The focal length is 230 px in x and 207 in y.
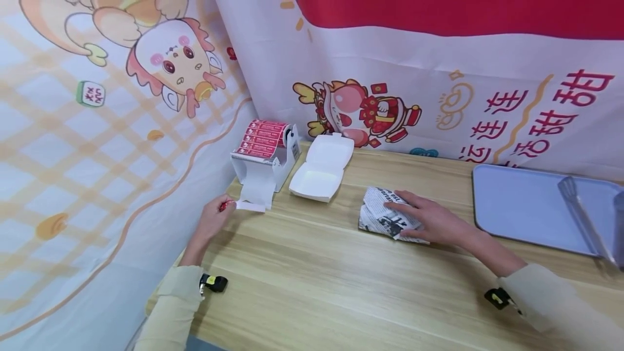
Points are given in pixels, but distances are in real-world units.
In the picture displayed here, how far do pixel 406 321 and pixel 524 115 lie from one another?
543 mm

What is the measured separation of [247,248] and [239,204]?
0.385 feet

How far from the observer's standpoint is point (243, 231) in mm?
587

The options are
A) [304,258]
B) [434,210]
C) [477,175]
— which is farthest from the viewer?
[477,175]

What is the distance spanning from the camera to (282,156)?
0.64 m

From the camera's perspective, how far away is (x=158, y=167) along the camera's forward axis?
1.671 feet

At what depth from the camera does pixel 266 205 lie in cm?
60.2

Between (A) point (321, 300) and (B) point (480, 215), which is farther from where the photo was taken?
(B) point (480, 215)

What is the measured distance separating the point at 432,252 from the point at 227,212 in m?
0.46

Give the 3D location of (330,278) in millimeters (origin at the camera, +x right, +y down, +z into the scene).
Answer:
(28, 240, 491)

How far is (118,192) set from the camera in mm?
444

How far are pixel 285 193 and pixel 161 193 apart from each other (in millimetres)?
292

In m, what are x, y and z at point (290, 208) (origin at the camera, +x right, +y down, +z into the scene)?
(-0.069, 0.097, 0.621)

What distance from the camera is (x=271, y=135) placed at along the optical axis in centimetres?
62.6

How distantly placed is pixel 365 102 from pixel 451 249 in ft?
1.41

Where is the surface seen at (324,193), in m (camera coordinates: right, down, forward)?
(0.020, 0.051, 0.582)

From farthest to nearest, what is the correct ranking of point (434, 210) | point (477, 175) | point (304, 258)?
point (477, 175) > point (304, 258) > point (434, 210)

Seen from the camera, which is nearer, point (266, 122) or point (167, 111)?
point (167, 111)

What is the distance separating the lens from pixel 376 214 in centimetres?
52.4

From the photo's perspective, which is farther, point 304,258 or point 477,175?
point 477,175

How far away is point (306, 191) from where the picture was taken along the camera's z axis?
59.8 centimetres

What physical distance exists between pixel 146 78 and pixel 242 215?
37.7cm

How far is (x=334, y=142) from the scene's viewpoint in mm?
702
